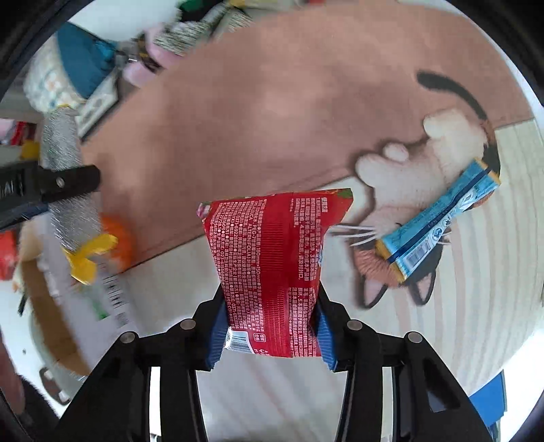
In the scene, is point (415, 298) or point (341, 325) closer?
point (341, 325)

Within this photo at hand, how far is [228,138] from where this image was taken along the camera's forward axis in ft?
0.60

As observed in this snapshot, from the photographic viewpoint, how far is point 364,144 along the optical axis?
6.37 inches

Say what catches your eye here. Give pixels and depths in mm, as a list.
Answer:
- orange packet (119, 238): 195 mm
- red snack packet (272, 268): 89 mm
- blue wrapped packet (438, 217): 137 mm

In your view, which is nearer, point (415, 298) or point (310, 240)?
point (310, 240)

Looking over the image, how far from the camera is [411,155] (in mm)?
153

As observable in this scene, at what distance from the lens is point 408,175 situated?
156mm

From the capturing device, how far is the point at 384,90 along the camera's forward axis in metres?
0.15

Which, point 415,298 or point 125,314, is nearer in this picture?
point 415,298

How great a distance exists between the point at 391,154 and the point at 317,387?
0.846ft

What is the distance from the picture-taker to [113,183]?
0.22 m

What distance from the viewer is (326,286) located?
178 mm

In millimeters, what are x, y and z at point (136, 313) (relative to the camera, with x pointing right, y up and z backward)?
(-188, -116, -229)

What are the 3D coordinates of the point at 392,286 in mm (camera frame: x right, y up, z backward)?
(112, -53, -166)

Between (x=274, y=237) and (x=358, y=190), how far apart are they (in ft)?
0.37

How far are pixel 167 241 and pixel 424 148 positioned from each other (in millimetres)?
279

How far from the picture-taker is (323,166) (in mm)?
171

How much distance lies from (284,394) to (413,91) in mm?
374
